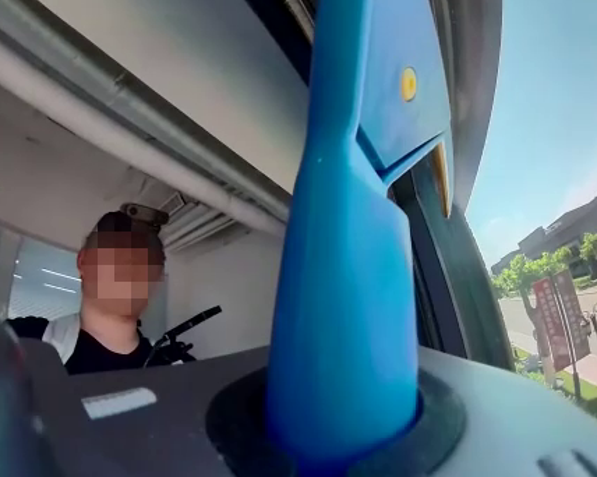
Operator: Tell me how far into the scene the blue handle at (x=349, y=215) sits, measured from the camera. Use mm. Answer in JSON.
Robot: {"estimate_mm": 57}
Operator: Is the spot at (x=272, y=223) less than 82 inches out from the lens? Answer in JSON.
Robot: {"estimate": true}
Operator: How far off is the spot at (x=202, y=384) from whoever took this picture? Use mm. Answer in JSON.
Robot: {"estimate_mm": 65}
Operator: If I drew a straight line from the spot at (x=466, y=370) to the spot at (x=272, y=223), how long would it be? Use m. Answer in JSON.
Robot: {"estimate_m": 1.302}
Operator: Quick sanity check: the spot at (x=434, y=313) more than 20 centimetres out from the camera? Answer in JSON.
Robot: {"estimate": true}
